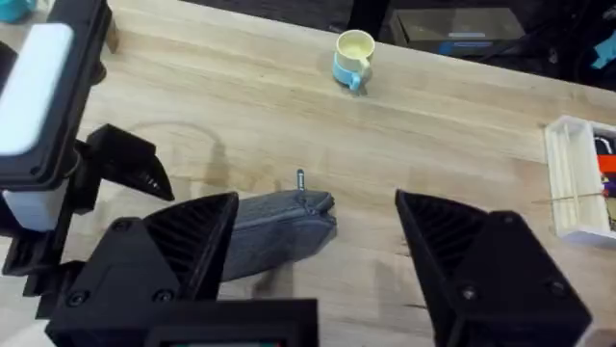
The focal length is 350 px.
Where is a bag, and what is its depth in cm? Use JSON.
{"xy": [279, 231], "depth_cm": 37.0}
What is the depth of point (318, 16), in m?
1.815
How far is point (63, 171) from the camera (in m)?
0.170
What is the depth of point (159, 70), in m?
0.536
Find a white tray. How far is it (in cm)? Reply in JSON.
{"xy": [580, 183], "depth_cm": 50.6}
